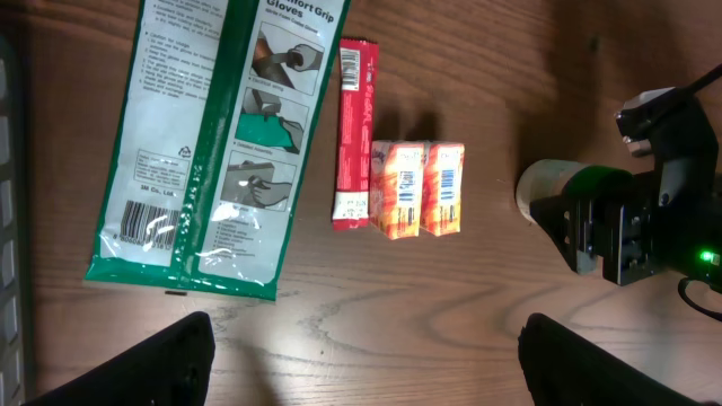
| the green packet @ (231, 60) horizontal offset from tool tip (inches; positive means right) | -4 |
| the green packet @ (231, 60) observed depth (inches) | 10 |
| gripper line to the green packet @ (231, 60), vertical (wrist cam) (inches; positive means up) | 2 |
